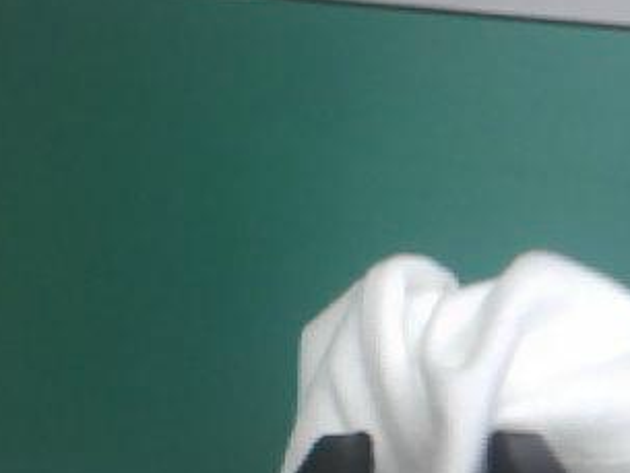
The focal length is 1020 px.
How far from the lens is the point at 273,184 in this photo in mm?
300

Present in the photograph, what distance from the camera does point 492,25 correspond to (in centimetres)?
31.9

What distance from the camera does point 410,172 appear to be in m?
0.295

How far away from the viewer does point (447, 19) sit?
1.060 feet

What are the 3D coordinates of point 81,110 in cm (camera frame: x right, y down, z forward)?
(-7.2, -3.9, 32.6)

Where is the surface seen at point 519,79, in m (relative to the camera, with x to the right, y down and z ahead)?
(0.062, -0.048, 0.306)

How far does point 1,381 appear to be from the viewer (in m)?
0.280

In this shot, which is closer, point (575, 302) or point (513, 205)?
point (575, 302)

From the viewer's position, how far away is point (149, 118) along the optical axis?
0.320 meters

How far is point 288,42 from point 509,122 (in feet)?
0.256

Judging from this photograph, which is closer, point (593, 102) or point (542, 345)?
point (542, 345)

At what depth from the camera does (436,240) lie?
0.924 feet

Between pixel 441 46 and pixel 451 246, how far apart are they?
2.89 inches

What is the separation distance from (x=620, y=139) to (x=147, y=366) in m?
0.147

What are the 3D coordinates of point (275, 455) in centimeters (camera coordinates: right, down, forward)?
(-1.0, 5.5, 25.7)

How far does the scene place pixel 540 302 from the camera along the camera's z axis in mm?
130

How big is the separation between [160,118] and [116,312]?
0.067 meters

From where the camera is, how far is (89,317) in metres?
0.286

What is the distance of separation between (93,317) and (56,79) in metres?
0.089

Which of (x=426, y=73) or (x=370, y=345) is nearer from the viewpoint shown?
(x=370, y=345)

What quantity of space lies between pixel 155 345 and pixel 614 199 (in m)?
0.132
